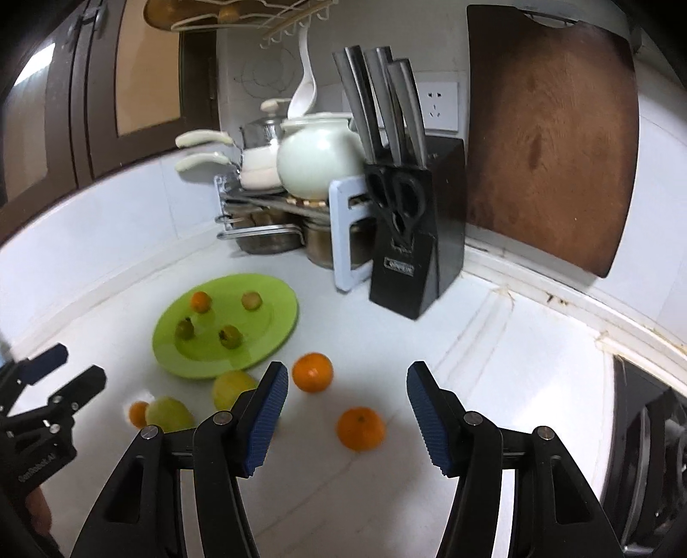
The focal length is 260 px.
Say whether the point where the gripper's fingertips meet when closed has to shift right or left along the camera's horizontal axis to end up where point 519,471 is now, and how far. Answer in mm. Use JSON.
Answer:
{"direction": "right", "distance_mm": 53}

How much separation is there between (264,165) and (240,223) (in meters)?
0.123

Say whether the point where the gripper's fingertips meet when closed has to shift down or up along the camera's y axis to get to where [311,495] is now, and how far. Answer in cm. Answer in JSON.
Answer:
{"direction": "down", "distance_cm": 12.7}

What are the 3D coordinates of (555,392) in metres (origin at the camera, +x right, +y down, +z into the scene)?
(0.243, 0.114, 0.224)

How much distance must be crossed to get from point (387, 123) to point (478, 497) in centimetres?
27.3

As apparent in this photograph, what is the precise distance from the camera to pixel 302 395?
0.257m

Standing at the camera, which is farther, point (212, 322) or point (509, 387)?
point (212, 322)

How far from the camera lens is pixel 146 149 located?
41.8 cm

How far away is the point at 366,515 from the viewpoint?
154mm

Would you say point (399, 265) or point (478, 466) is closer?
point (478, 466)

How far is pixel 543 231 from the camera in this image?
300 mm

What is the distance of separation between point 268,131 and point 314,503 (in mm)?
553

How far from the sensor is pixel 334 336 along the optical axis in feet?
1.078

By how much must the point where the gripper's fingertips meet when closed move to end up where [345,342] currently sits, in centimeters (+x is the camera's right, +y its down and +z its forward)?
(-0.4, 2.1, 19.1)

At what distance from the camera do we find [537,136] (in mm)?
241

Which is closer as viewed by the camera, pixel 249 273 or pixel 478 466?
pixel 478 466

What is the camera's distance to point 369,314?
14.25 inches

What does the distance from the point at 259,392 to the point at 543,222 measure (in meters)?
0.401

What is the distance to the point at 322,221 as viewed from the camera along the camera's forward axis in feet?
1.342

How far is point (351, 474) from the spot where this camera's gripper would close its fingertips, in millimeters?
128

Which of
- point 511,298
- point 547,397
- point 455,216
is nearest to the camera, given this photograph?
point 547,397

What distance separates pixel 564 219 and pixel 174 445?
44.1cm

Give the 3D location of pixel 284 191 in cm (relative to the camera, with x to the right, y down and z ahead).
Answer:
(-11.3, -18.6, 44.0)

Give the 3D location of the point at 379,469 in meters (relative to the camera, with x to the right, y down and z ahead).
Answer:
(0.027, 0.148, 0.188)

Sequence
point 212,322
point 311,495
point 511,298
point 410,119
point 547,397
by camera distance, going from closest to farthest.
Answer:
point 311,495, point 410,119, point 547,397, point 212,322, point 511,298

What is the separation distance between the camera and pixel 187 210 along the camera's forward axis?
0.522 metres

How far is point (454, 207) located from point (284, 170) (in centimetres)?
24.3
